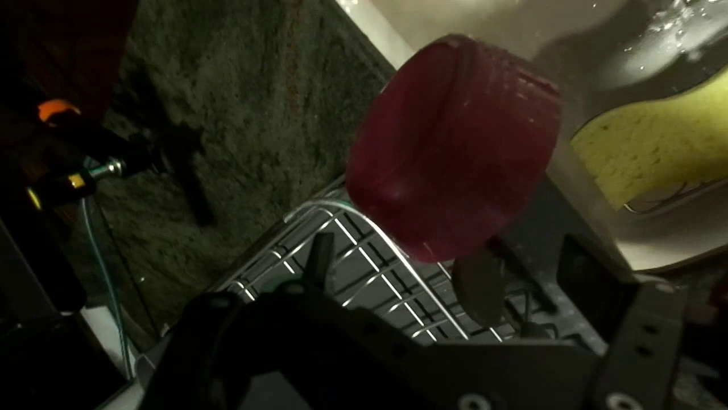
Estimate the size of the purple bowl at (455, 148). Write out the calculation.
Physical span ≈ 9.9 cm
Opposite edges: (386, 233), (522, 60)
Apparent span = √((522 - 386)² + (233 - 60)²) = 220 px
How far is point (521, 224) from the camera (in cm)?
30.0
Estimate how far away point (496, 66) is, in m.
0.174
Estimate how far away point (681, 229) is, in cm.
31.4
